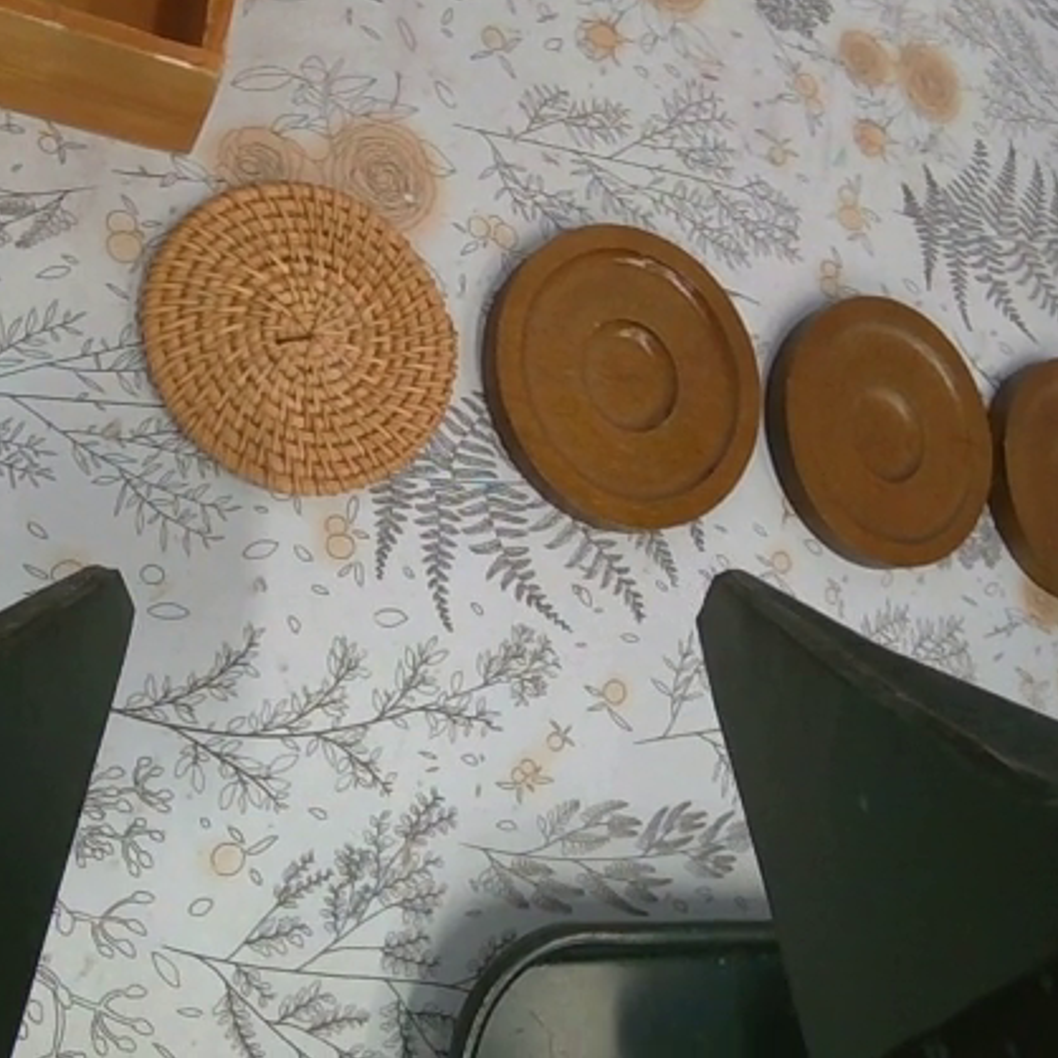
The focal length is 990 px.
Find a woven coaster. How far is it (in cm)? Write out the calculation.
Position in the image: (292, 315)
Edge pixels: (182, 222), (414, 455)
Size in pixels = √((414 - 182)² + (455 - 222)²) = 329 px
Physical size ≈ 9.8 cm
Depth = focal length × physical size / size in pixels = 990 × 9.8 / 329 = 29.5 cm
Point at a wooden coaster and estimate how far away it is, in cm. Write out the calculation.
Position in the image: (623, 396)
Edge pixels: (621, 229), (621, 527)
Size in pixels = 527 - 229 = 298 px
Physical size ≈ 10.7 cm
Depth = focal length × physical size / size in pixels = 990 × 10.7 / 298 = 35.5 cm
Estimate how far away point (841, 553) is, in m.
0.38
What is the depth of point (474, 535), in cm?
31.8
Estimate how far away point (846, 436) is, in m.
0.38
